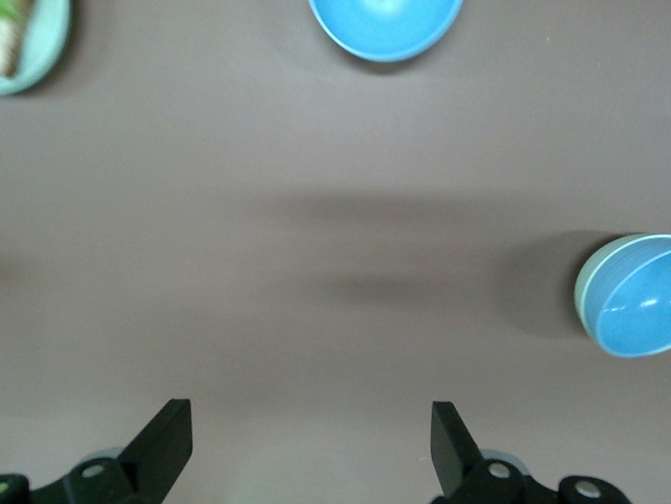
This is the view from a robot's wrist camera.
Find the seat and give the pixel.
can't see any seat
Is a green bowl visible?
yes
